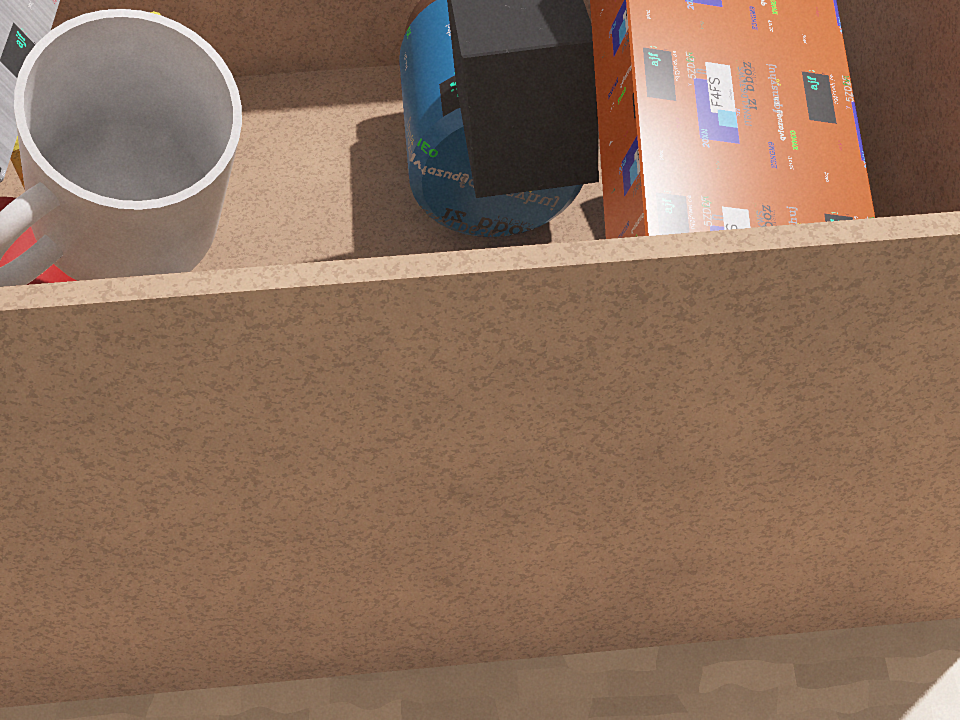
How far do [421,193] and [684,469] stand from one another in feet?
0.84

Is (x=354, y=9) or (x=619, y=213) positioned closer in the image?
(x=619, y=213)

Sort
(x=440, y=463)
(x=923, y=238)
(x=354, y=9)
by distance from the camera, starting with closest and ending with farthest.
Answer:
(x=923, y=238) < (x=440, y=463) < (x=354, y=9)

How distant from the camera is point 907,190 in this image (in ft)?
1.78

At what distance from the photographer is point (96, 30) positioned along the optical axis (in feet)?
1.42

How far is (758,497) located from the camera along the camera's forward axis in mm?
422

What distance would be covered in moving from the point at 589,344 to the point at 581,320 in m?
0.01

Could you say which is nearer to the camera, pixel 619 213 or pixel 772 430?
pixel 772 430

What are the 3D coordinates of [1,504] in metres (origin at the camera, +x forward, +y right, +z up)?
(0.386, -0.148, -0.045)

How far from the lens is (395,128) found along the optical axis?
27.84 inches

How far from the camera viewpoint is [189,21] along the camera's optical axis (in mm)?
710

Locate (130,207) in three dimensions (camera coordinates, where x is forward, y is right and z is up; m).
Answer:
(0.411, -0.115, 0.050)

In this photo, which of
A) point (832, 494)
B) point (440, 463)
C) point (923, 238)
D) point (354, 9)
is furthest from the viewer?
point (354, 9)

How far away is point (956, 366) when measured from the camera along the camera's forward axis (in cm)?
37.7

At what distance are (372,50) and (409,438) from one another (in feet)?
1.36

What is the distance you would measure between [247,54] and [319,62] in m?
0.04

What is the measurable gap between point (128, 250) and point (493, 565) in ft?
0.56

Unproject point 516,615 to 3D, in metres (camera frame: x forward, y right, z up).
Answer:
(0.469, 0.014, -0.096)

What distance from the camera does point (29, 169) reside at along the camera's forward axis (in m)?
0.42

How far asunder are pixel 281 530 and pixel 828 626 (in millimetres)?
228

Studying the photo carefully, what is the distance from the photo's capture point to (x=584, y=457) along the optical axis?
1.297 ft

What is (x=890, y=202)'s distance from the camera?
1.845 feet

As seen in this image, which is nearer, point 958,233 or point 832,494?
point 958,233
